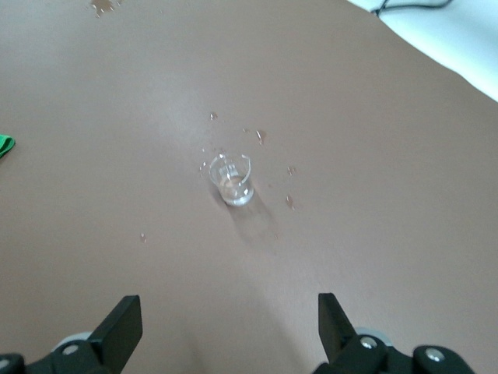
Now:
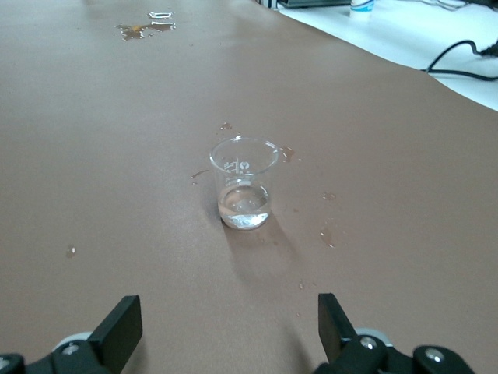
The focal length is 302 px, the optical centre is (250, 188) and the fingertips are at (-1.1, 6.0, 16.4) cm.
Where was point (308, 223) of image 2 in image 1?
[279, 194]
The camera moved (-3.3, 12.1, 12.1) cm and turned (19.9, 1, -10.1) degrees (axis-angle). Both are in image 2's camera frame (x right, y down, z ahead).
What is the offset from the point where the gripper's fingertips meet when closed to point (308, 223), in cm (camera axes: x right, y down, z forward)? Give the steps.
Match in image 1: (279, 194)
Lens distortion: small
With the camera's turn undone = (279, 194) rotated by (-19.9, -1, 10.1) degrees = (264, 309)
Shift in y = 309 - 223 = 86 px
Pixels from centre = 309 - 188 = 121 px
Depth = (focal length · move down - pixels from centre · move ahead) / shift = (302 · 12.1 - 121 · 12.1) / 86 = (3654.2 - 1464.1) / 86 = 2190.1 / 86 = 25.5 cm
Right of the camera = (x - centre x) · depth / focal length = (308 - 250) · 25.5 / 302 = 4.9 cm
Down from the camera = (y - centre y) · depth / focal length = (223 - 188) · 25.5 / 302 = 3.0 cm
From the fingertips = (right, down, depth) - fingertips = (4.9, 3.0, 25.5) - (-1.1, 6.0, 16.4) = (6.0, -3.0, 9.1) cm
If I closed now, would that point be between the fingertips? no
